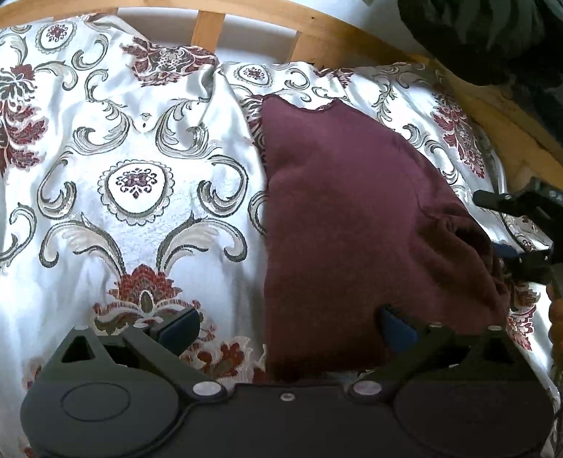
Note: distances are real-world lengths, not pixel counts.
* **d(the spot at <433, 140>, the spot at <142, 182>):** 0.397m.
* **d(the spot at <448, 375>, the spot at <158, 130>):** 0.308m.
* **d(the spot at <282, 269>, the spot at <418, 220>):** 0.119m.
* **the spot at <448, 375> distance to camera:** 0.056m.
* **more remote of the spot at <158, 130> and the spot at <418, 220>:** The spot at <158, 130>.
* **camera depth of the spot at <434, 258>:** 0.177m.
